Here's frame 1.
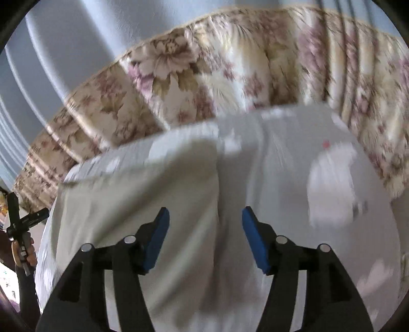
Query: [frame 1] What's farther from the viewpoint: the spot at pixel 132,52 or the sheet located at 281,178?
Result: the spot at pixel 132,52
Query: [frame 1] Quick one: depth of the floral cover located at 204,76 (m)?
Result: 0.379 meters
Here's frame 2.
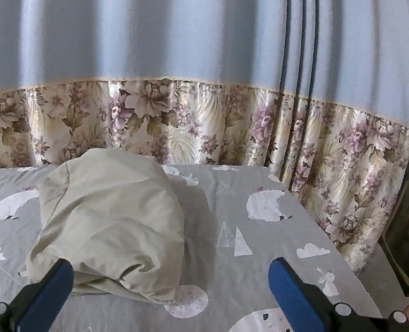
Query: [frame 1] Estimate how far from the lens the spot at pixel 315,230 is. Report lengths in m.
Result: 0.145 meters
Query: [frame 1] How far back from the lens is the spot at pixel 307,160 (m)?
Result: 0.208 meters
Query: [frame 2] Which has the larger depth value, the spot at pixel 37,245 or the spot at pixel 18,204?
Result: the spot at pixel 18,204
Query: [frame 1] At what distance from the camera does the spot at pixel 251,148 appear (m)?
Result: 0.264 meters
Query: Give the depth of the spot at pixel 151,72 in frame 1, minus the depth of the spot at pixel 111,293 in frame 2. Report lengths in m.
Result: 0.056 meters
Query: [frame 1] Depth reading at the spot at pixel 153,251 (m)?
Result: 0.075 meters
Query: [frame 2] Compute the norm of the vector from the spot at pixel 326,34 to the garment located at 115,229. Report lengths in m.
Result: 0.807 meters
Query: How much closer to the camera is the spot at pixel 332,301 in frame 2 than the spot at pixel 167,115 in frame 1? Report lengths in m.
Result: 0.143 meters
